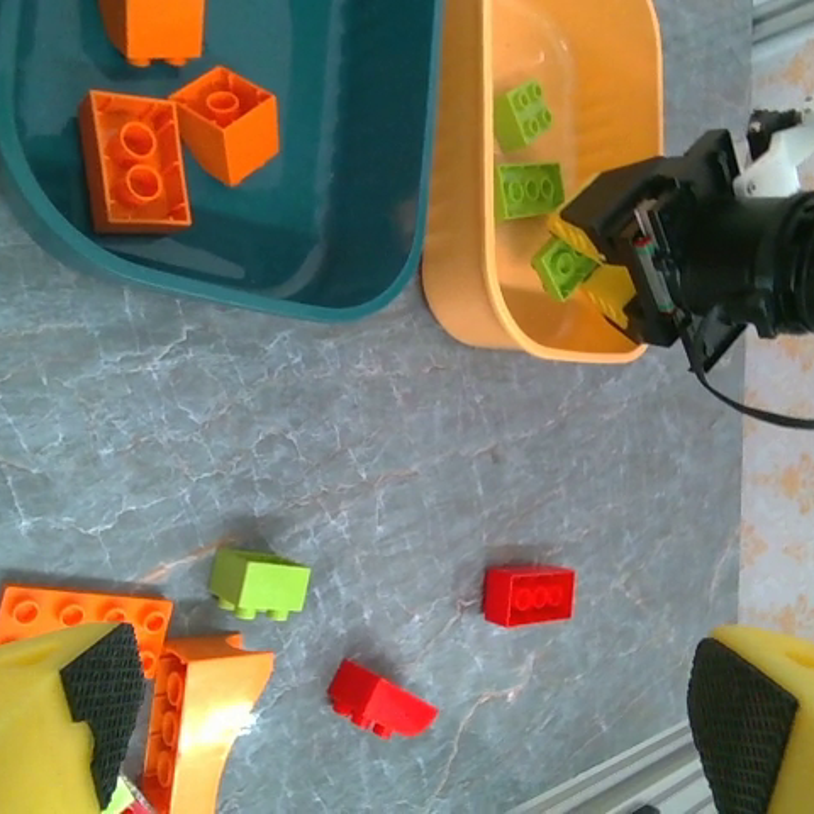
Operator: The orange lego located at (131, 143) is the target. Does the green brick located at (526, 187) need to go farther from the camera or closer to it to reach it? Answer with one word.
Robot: Closer
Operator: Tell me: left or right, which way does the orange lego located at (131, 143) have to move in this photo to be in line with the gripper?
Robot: Right
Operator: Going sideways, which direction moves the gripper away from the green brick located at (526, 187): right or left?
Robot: Left
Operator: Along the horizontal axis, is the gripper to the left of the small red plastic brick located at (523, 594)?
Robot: Yes
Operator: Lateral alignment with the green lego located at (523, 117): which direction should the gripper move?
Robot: Right
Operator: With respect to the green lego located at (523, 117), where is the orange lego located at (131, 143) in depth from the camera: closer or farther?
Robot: Closer
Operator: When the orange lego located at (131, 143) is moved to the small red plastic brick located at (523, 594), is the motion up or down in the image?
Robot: Down
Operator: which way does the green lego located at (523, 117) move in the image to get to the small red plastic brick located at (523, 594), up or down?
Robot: Down
